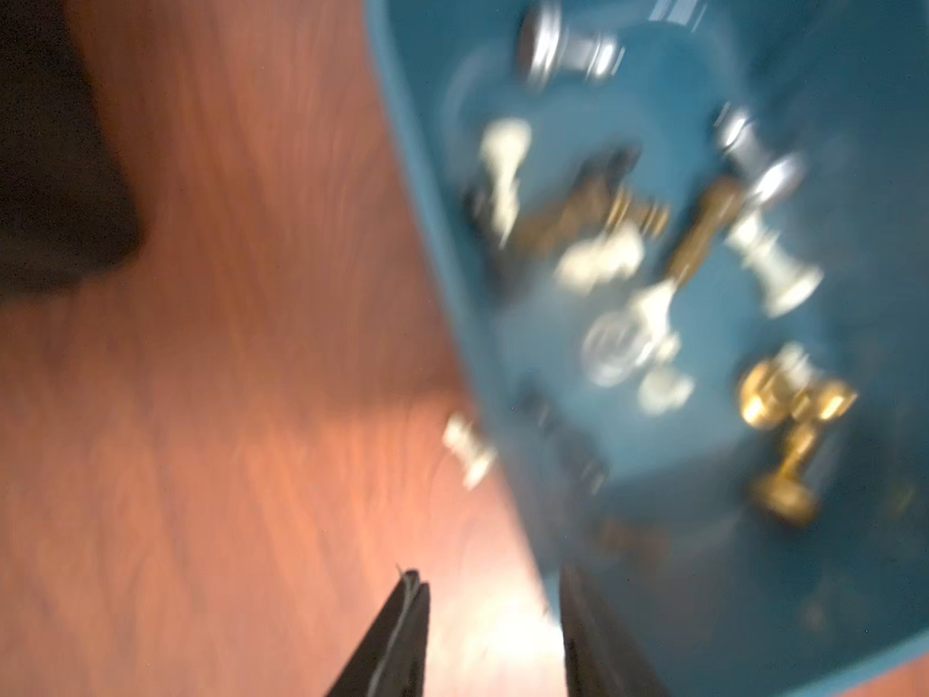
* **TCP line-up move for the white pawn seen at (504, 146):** 2 mm to the right and 86 mm up
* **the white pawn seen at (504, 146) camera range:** 163 mm
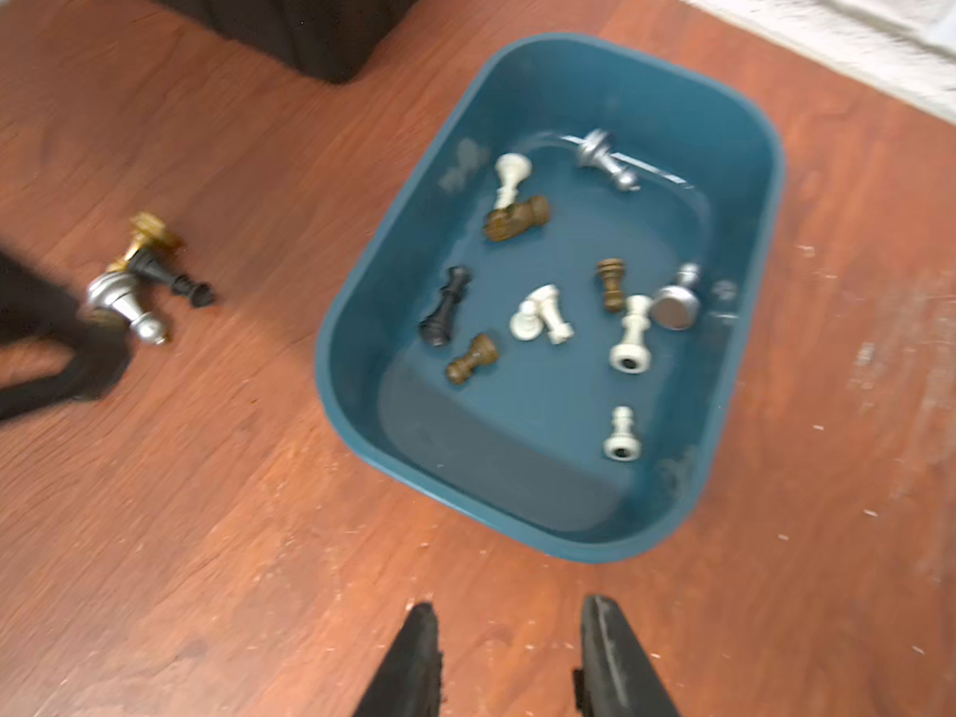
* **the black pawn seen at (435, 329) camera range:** 280 mm
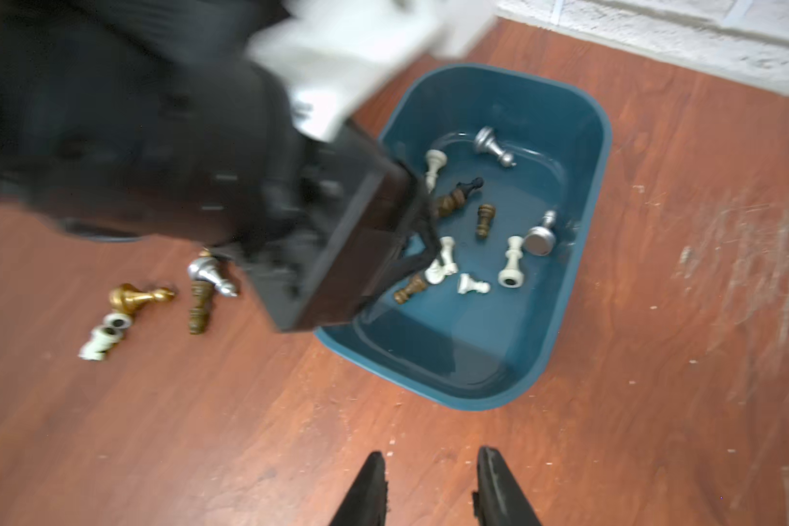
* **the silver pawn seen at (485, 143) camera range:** 301 mm
